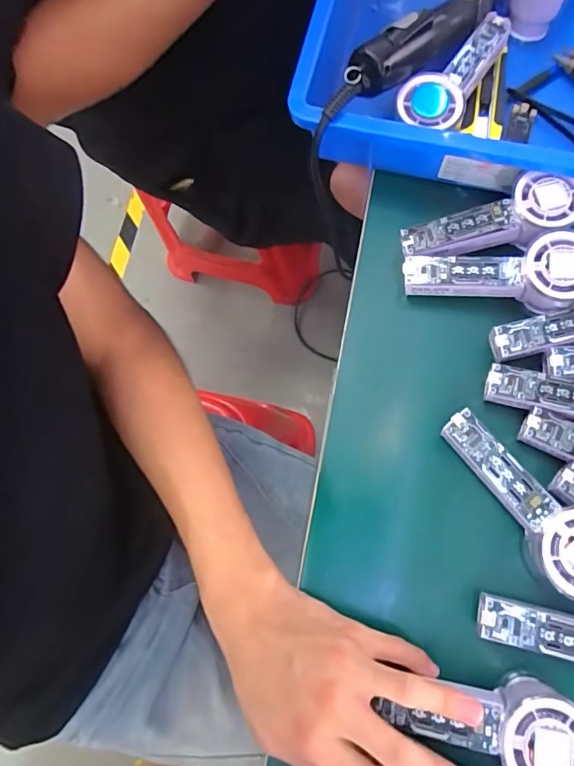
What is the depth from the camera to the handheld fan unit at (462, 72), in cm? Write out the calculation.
Edge pixels: (491, 11), (417, 127)
True size parallel to the image plane ≈ 11.8 cm
Apparent size = sqrt((491 - 417)^2 + (127 - 11)^2) = 138 px
Focal length ≈ 490 px
Depth = focal length * true size / apparent size = 490 * 11.8 / 138 = 41.9 cm
